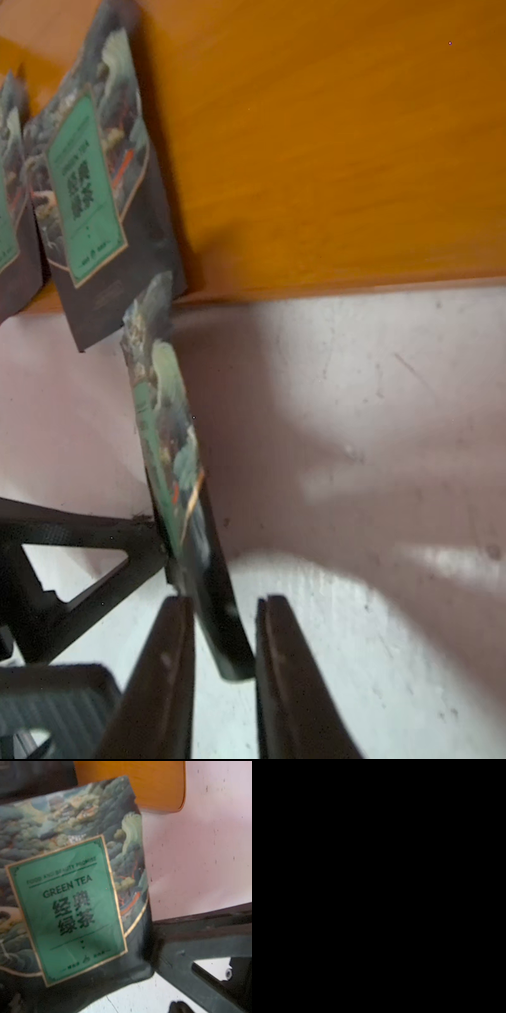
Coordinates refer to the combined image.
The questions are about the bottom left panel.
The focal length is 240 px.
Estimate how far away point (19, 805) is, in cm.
8.0
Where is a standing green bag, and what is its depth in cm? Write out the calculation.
Position in the image: (67, 909)
Edges: (20, 801), (105, 994)
Size in pixels = sqrt((105 - 20)**2 + (994 - 801)**2) = 211 px
Physical size ~ 8.3 cm
Distance = focal length * physical size / size in pixels = 240 * 8.3 / 211 = 9.4 cm
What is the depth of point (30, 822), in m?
0.08
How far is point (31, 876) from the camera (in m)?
0.09
